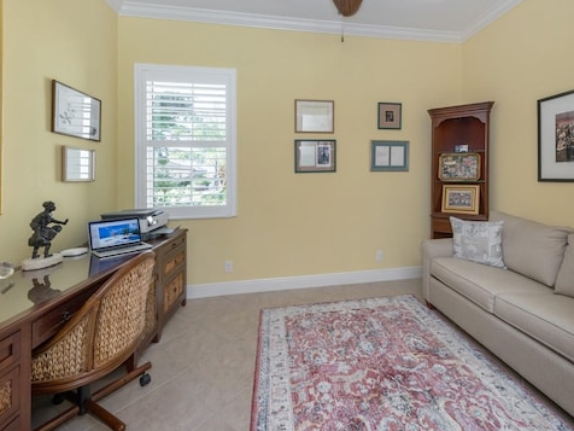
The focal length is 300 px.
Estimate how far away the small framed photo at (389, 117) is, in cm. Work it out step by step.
Opposite edges: (389, 102), (389, 129)
Physical span ≈ 31.6 cm
Apparent span = 129 − 102 = 27 px
Depth = focal length × physical span ÷ apparent span = 300 × 31.6 ÷ 27 = 351.1 cm
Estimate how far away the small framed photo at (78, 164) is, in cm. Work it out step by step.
Opposite edges: (77, 148), (77, 182)
Physical span ≈ 25.7 cm
Apparent span = 182 − 148 = 34 px
Depth = focal length × physical span ÷ apparent span = 300 × 25.7 ÷ 34 = 226.8 cm
